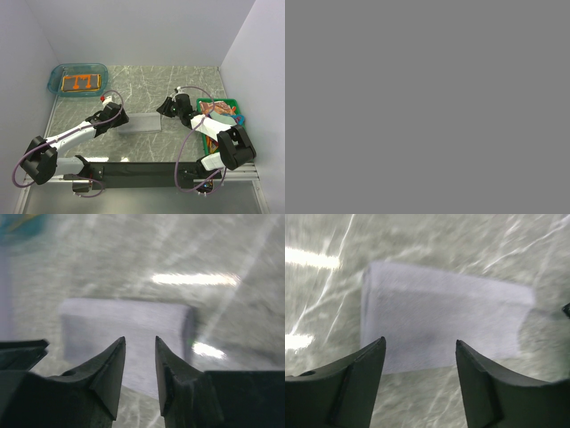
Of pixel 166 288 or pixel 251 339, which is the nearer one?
pixel 251 339

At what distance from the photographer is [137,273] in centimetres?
24.3

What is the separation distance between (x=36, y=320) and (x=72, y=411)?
51.2 cm

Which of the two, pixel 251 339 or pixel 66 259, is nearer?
pixel 251 339

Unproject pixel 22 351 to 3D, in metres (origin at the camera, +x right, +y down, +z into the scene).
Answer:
(-0.169, 0.044, 0.238)

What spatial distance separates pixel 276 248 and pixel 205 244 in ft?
0.204

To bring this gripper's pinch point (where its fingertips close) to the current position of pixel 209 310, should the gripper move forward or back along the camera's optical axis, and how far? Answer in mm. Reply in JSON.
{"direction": "forward", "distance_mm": 38}

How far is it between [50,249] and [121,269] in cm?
23.5

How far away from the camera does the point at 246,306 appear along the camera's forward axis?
0.165m

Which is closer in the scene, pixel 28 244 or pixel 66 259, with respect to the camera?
pixel 66 259

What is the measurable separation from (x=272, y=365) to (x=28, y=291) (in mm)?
579

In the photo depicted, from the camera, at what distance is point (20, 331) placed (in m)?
0.570

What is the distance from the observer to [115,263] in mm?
268

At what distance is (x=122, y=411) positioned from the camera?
11.45 inches

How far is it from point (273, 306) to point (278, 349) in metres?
0.038

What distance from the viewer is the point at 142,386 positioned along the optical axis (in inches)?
9.76

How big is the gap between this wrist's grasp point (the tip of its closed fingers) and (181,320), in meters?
0.064

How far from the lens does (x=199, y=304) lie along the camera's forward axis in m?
0.193

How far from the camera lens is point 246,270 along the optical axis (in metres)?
0.162

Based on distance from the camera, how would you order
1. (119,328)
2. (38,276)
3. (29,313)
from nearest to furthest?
1. (119,328)
2. (38,276)
3. (29,313)

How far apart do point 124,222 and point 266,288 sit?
0.658 feet

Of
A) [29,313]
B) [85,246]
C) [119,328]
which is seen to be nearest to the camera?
[119,328]

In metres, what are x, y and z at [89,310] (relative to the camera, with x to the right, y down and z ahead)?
(-0.099, -0.016, 0.312)

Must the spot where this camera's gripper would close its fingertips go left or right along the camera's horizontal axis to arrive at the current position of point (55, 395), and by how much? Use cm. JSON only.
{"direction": "left", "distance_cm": 1.6}

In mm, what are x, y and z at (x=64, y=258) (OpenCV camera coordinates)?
(-166, -126, 357)

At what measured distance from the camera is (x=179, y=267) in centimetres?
20.3

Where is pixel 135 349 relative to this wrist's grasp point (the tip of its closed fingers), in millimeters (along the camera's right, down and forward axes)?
(-10, 24, 103)
